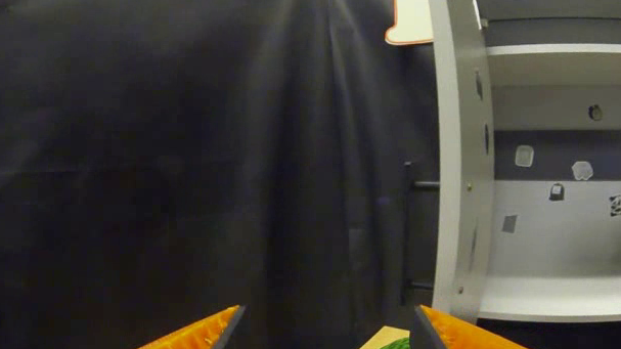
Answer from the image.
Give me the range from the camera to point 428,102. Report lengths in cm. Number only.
75
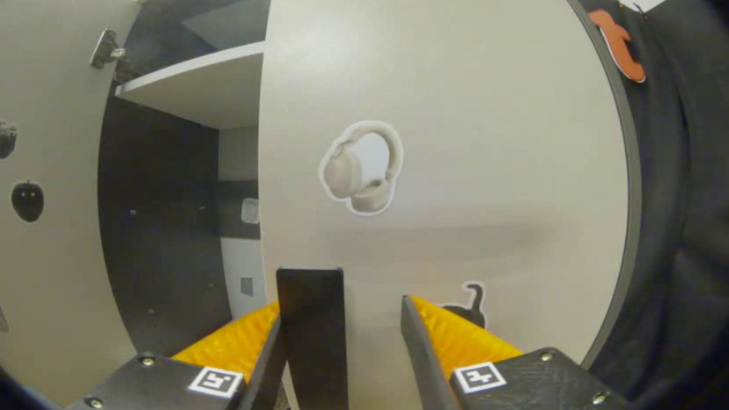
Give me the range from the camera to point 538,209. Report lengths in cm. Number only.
14
